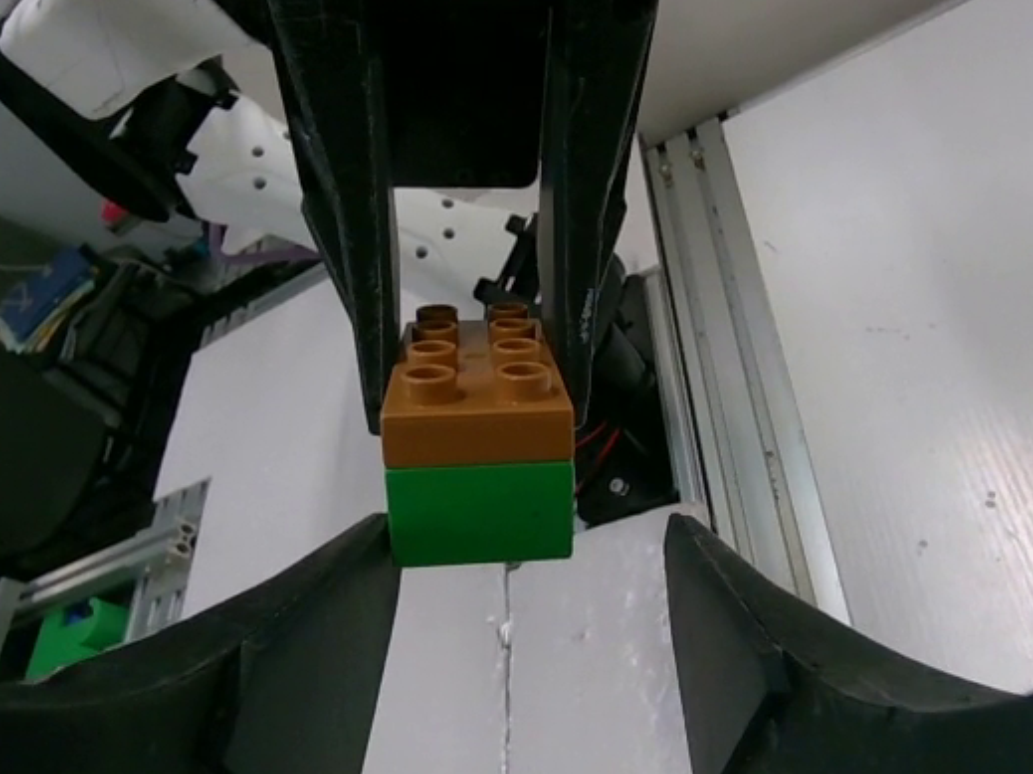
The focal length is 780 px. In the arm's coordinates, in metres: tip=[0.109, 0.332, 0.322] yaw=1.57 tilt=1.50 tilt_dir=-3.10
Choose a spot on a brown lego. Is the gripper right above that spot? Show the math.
Brown lego: pixel (470, 400)
Spot straight below the gripper: (530, 530)
Offset right in the picture: about 0.005 m, after correcting for the viewing angle (in raw pixels, the point is left of the landing spot)
Offset up in the picture: about 0.010 m
Picture right, in the arm's axes = (cos(yaw), sin(yaw)) = (cos(1.57), sin(1.57)) = (0.001, 1.000)
Picture up, in the arm's axes = (-sin(yaw), cos(yaw)) = (-1.000, 0.001)
Move = offset right * picture right + offset up * picture up = 0.005 * (0.001, 1.000) + 0.010 * (-1.000, 0.001) = (-0.010, 0.005) m
Target = tip + move = (0.109, 0.332) + (-0.010, 0.005) = (0.099, 0.337) m
Length of the move = sqrt((-0.010)^2 + 0.005^2) = 0.011 m
Lined up (within 0.02 m)? 0.011 < 0.02, so yes
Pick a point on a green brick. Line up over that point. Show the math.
Green brick: pixel (452, 514)
Spot straight below the gripper: (530, 530)
Offset right in the picture: about -0.004 m
Offset up in the picture: about -0.005 m, after correcting for the viewing angle (in raw pixels, the point is above the landing spot)
Picture right, in the arm's axes = (cos(yaw), sin(yaw)) = (cos(1.57), sin(1.57)) = (0.001, 1.000)
Picture up, in the arm's axes = (-sin(yaw), cos(yaw)) = (-1.000, 0.001)
Move = offset right * picture right + offset up * picture up = -0.004 * (0.001, 1.000) + (-0.005) * (-1.000, 0.001) = (0.005, -0.004) m
Target = tip + move = (0.109, 0.332) + (0.005, -0.004) = (0.114, 0.328) m
Length of the move = sqrt(0.005^2 + (-0.004)^2) = 0.006 m
Lined up to begin with (within 0.02 m)? 0.006 < 0.02, so yes
